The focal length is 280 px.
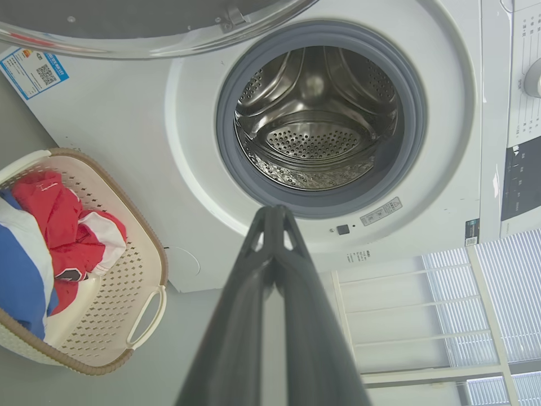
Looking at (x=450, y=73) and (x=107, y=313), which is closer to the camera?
(x=450, y=73)

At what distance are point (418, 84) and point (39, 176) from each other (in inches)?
22.36

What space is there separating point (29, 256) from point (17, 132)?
0.881 ft

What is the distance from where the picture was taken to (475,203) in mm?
456

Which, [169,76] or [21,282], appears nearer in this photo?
[21,282]

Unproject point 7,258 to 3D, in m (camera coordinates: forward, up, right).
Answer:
(0.333, -0.066, -0.312)

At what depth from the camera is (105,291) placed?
54.5 centimetres

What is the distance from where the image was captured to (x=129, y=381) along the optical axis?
0.583 m

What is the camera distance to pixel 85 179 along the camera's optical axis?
1.503ft

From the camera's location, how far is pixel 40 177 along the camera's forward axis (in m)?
0.406

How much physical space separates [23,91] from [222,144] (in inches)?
13.95

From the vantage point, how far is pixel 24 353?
361mm

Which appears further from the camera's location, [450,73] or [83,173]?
[83,173]

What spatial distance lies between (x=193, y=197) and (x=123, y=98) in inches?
8.00

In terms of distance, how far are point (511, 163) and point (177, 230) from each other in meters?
0.632

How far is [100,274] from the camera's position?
19.94 inches

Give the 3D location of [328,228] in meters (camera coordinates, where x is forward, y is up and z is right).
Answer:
(0.555, -0.050, 0.118)

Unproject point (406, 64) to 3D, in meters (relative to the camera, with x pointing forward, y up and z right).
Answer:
(0.370, 0.197, 0.192)

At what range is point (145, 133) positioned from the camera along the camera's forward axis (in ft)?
1.560

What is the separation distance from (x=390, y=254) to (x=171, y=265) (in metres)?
0.498

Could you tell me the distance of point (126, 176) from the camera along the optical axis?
536 millimetres
